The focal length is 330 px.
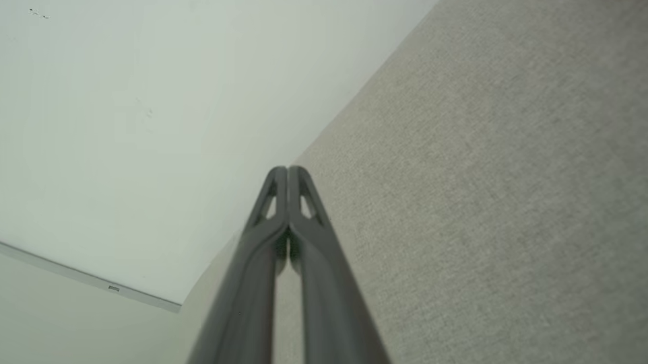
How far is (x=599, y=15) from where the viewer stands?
193 millimetres

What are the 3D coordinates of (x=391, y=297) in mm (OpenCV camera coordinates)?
(44, 75, 228)

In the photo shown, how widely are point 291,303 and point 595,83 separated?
279 mm

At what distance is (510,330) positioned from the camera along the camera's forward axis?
16.7cm

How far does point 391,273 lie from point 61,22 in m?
0.699

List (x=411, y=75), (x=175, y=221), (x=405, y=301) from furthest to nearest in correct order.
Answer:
(x=175, y=221) > (x=411, y=75) > (x=405, y=301)

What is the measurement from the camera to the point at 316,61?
602 millimetres

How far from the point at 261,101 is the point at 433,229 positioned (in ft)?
1.664

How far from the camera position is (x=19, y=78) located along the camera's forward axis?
1.924 ft

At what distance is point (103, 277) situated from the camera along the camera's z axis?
103.0 cm

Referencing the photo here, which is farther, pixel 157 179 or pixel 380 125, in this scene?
pixel 157 179

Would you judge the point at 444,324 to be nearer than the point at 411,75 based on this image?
Yes

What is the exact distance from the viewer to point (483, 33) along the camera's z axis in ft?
0.883

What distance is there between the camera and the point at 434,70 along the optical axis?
300 mm

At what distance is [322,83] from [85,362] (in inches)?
42.04

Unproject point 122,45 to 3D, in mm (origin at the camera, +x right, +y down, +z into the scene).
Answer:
(-378, -258, 560)

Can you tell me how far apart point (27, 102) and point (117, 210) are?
33.7cm

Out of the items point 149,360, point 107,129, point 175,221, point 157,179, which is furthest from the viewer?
point 149,360

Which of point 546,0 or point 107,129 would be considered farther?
point 107,129

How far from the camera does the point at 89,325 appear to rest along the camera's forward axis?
3.195ft

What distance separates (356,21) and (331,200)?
370 mm

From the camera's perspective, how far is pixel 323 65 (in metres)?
0.608

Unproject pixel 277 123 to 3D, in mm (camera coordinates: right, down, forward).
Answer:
(-99, -124, 681)
